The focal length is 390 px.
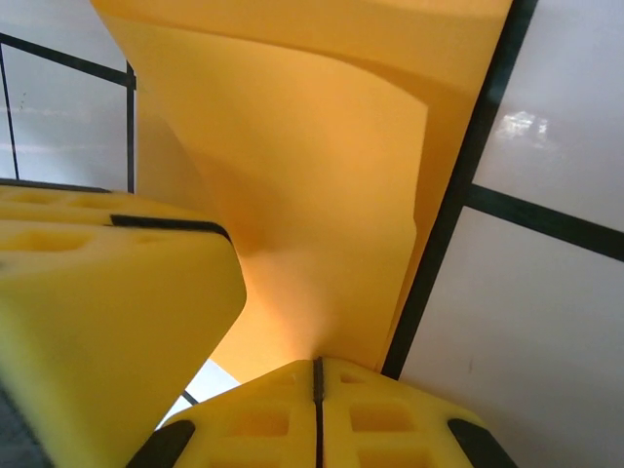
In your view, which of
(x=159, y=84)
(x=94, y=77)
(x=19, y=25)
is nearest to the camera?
(x=159, y=84)

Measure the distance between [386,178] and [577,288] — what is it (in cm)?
3.4

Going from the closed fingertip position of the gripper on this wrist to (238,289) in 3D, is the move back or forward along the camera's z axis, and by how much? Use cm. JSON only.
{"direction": "back", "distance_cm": 1.9}

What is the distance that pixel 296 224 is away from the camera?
0.275ft

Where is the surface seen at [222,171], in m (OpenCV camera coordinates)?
(-0.022, -0.016, 0.094)

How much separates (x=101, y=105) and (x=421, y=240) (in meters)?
0.114

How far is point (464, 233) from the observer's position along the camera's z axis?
6.7cm

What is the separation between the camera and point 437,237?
0.228ft

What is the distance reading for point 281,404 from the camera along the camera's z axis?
0.229 feet

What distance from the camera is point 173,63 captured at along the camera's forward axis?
0.300 feet

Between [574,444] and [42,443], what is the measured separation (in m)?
0.080

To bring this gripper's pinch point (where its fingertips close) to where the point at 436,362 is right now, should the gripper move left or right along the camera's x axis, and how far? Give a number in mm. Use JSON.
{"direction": "right", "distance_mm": 22}

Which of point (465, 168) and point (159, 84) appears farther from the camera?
point (159, 84)

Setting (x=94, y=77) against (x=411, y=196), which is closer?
(x=411, y=196)

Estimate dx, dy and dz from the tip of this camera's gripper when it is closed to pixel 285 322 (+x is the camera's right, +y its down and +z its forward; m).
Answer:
(-0.009, -0.014, 0.001)

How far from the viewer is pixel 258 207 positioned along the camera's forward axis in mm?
89

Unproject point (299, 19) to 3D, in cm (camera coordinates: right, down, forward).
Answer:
(-0.2, -4.1, 7.2)

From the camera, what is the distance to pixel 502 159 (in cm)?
6.0

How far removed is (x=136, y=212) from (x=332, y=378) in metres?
0.052

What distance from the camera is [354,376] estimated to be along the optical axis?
80mm

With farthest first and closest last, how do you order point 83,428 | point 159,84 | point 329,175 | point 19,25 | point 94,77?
point 19,25, point 94,77, point 159,84, point 329,175, point 83,428

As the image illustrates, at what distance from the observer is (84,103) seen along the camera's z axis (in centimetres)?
13.2

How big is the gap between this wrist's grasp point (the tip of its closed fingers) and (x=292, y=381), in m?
0.017

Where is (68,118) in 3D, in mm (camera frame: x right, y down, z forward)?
(-90, -44, 142)

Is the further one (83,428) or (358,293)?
(358,293)
